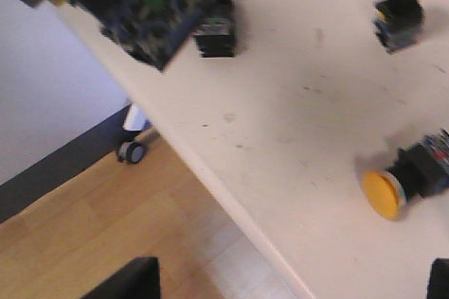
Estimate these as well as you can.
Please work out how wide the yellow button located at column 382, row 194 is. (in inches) 1.6 in
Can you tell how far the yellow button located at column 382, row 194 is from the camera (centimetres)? 34.7 cm
